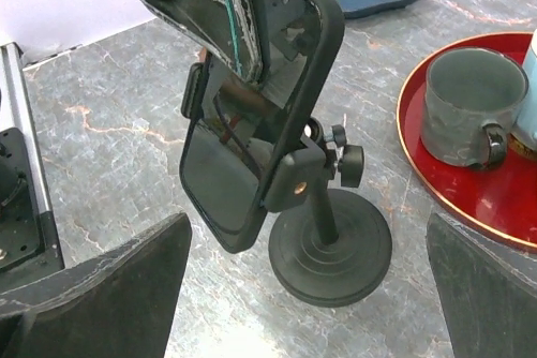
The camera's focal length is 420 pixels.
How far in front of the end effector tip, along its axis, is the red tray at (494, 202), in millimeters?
Around 152 mm forward.
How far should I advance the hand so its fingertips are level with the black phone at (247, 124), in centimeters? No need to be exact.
7 cm or so.
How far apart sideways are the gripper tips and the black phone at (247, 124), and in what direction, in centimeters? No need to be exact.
Estimate: 3 cm left.
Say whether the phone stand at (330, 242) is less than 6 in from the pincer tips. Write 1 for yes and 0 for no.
0
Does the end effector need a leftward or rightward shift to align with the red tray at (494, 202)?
Hmm, right.
